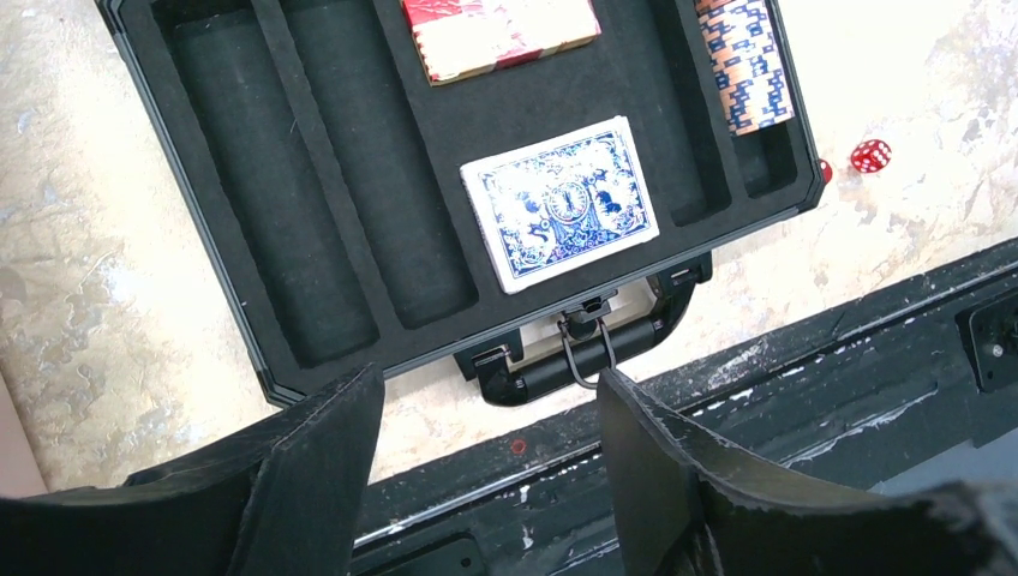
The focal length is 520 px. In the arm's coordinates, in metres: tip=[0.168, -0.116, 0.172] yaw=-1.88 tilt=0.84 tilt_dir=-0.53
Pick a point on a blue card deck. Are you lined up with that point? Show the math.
Blue card deck: pixel (560, 198)
Where the gripper would land if it went straight down: (445, 334)
Offset right in the picture ≈ 0.056 m
Offset up in the picture ≈ 0.068 m
Picture right, in the arm's axes = (cos(yaw), sin(yaw)) = (cos(-1.88), sin(-1.88)) = (-0.304, -0.953)
Picture up, in the arm's axes = (-sin(yaw), cos(yaw)) = (0.953, -0.304)
Move = offset right × picture right + offset up × picture up = 0.056 × (-0.304, -0.953) + 0.068 × (0.953, -0.304) = (0.048, -0.074) m
Target = tip + move = (0.168, -0.116) + (0.048, -0.074) = (0.216, -0.190) m
Distance to move = √(0.048² + (-0.074)²) = 0.088 m
Lined up (within 0.02 m)? 0.088 ≥ 0.02, so no
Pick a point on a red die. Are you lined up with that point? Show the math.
Red die: pixel (870, 156)
Where the gripper would land if it went straight down: (445, 334)
Offset right in the picture ≈ 0.308 m
Offset up in the picture ≈ 0.116 m
Picture right, in the arm's axes = (cos(yaw), sin(yaw)) = (cos(-1.88), sin(-1.88)) = (-0.304, -0.953)
Picture up, in the arm's axes = (-sin(yaw), cos(yaw)) = (0.953, -0.304)
Move = offset right × picture right + offset up × picture up = 0.308 × (-0.304, -0.953) + 0.116 × (0.953, -0.304) = (0.017, -0.329) m
Target = tip + move = (0.168, -0.116) + (0.017, -0.329) = (0.185, -0.445) m
Distance to move = √(0.017² + (-0.329)²) = 0.329 m
Lined up (within 0.02 m)? 0.329 ≥ 0.02, so no
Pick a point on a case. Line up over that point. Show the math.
Case: pixel (319, 144)
Where the gripper would land if it went straight down: (445, 334)
Offset right in the picture ≈ -0.059 m
Offset up in the picture ≈ 0.089 m
Picture right, in the arm's axes = (cos(yaw), sin(yaw)) = (cos(-1.88), sin(-1.88)) = (-0.304, -0.953)
Picture up, in the arm's axes = (-sin(yaw), cos(yaw)) = (0.953, -0.304)
Move = offset right × picture right + offset up × picture up = -0.059 × (-0.304, -0.953) + 0.089 × (0.953, -0.304) = (0.103, 0.029) m
Target = tip + move = (0.168, -0.116) + (0.103, 0.029) = (0.271, -0.087) m
Distance to move = √(0.103² + 0.029²) = 0.107 m
Already lined up (within 0.02 m)? 0.107 ≥ 0.02, so no
